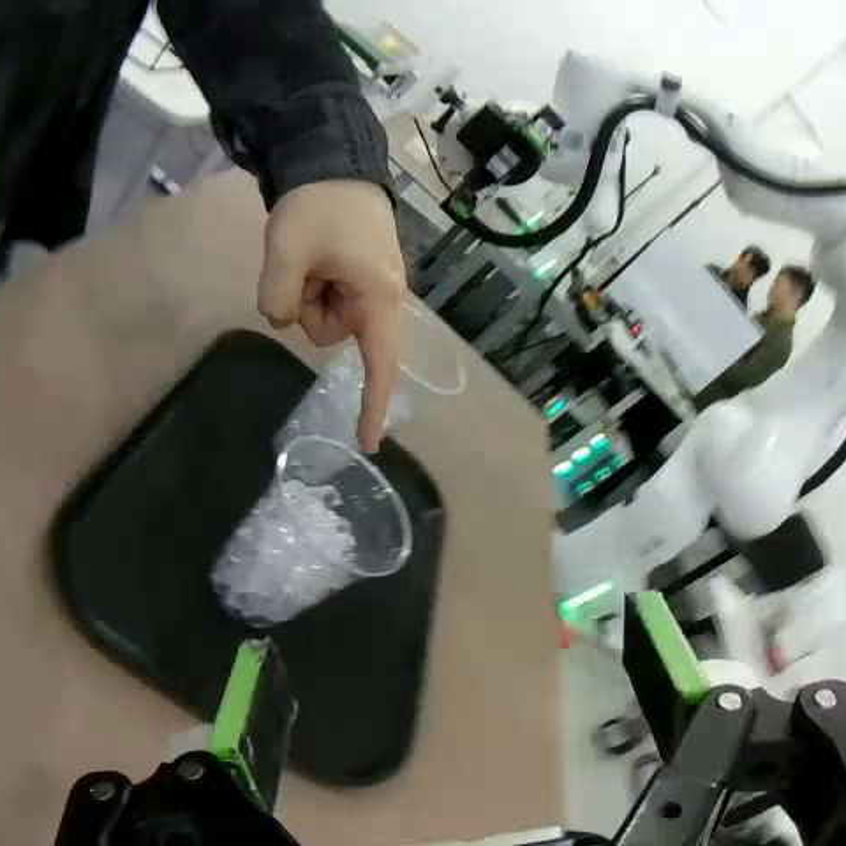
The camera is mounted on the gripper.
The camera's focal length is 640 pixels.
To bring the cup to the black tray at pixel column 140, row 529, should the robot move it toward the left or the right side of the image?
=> Left.
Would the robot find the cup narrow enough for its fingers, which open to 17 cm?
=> Yep.
